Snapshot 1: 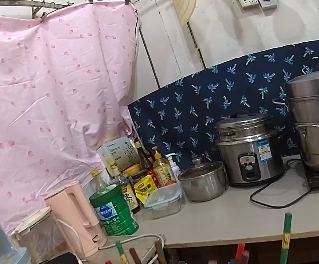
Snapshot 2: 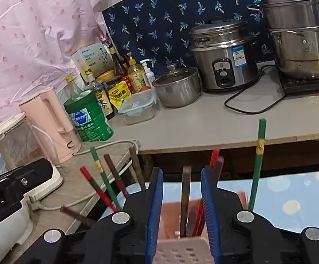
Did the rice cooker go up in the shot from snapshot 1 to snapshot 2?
Yes
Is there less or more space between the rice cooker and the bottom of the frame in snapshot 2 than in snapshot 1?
More
